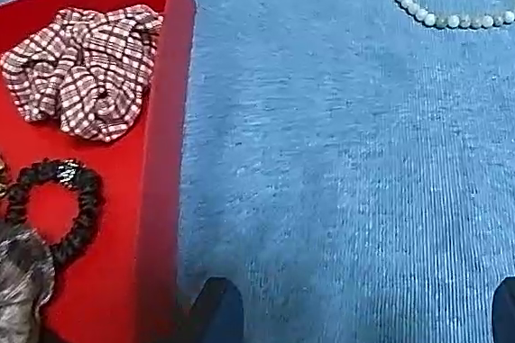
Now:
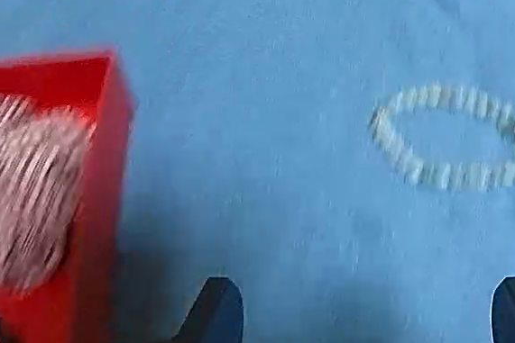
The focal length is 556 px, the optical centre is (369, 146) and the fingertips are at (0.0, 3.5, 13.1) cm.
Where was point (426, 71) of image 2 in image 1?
out of view
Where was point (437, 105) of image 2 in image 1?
out of view
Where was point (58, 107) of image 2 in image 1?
[131, 6]
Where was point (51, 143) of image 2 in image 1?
[129, 20]
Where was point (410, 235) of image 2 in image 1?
[430, 65]
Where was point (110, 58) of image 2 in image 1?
out of view
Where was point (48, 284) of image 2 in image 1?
[128, 131]
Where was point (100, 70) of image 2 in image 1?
out of view
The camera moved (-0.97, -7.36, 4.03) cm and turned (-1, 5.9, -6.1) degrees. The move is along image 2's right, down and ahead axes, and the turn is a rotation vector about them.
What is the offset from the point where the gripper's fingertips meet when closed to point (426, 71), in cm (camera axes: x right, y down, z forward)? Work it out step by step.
In image 1: out of view, so can't triangulate
Depth by eye ≈ 25.4 cm
Right of the camera = (x - centre x) · depth / focal length = (426 - 369) · 25.4 / 556 = 2.6 cm
Down from the camera = (y - centre y) · depth / focal length = (71 - 146) · 25.4 / 556 = -3.4 cm
Offset = (right, down, depth) - fingertips = (2.6, -3.4, 25.4) - (0.0, 3.5, 13.1) = (2.6, -6.9, 12.3) cm
Is that point where the fingertips would close? no
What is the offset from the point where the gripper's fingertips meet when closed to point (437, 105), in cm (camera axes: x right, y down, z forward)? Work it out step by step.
In image 1: out of view, so can't triangulate
Depth by eye ≈ 24.4 cm
Right of the camera = (x - centre x) · depth / focal length = (437 - 369) · 24.4 / 556 = 3.0 cm
Down from the camera = (y - centre y) · depth / focal length = (105 - 146) · 24.4 / 556 = -1.8 cm
Offset = (right, down, depth) - fingertips = (3.0, -1.8, 24.4) - (0.0, 3.5, 13.1) = (3.0, -5.3, 11.3) cm
Is that point where the fingertips would close? no
